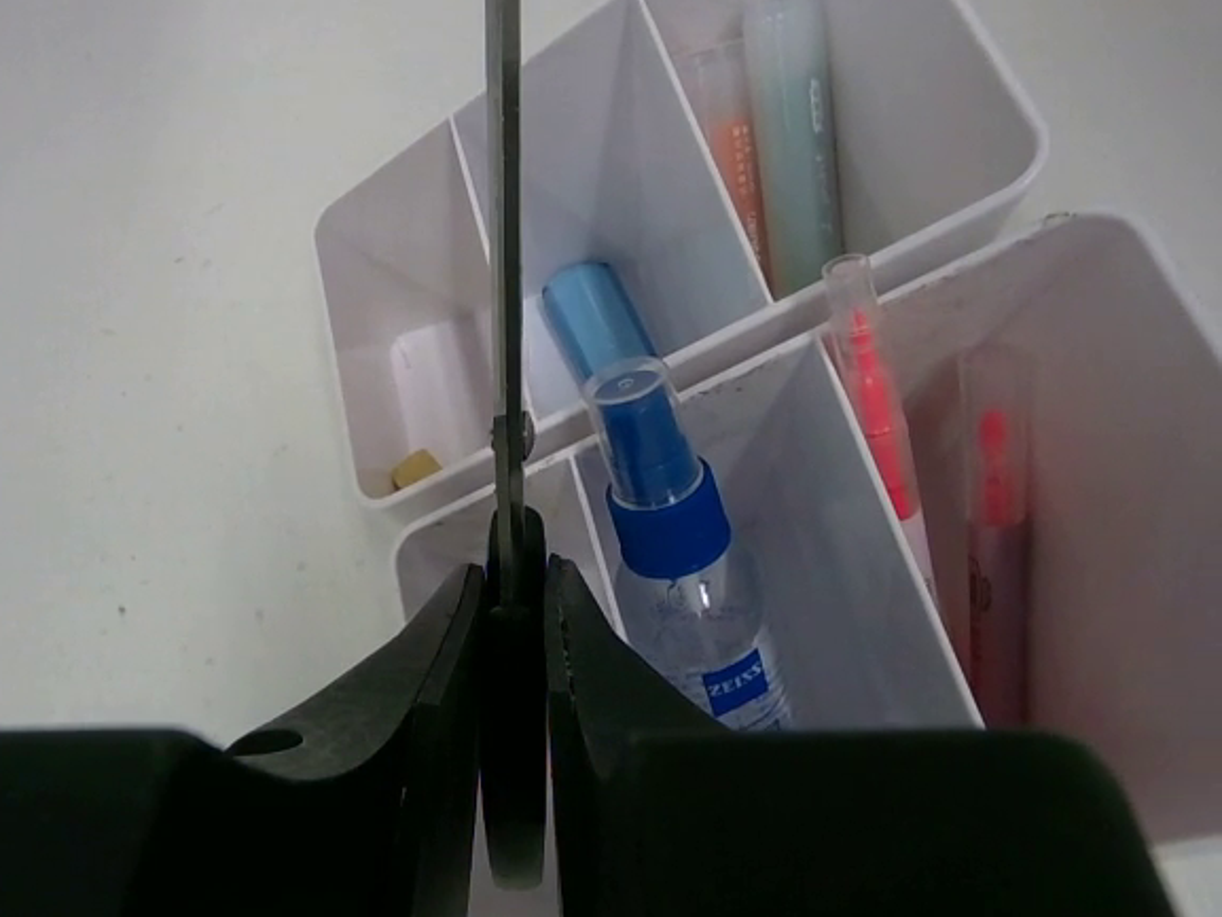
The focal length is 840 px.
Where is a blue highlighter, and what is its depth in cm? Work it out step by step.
Location: (583, 310)
Edges: (555, 340), (630, 301)
Span in pixels = √((630 - 555)² + (340 - 301)²) = 85 px
Physical span ≈ 2.8 cm
Depth = focal length · physical span / span in pixels = 840 · 2.8 / 85 = 27.7 cm
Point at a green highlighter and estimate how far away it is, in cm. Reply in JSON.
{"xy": [795, 87], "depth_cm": 20.0}
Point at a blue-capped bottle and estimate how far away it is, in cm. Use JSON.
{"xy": [672, 553], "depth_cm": 16.4}
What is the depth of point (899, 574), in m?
0.14
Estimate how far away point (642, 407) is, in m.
0.15
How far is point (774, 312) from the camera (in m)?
0.16
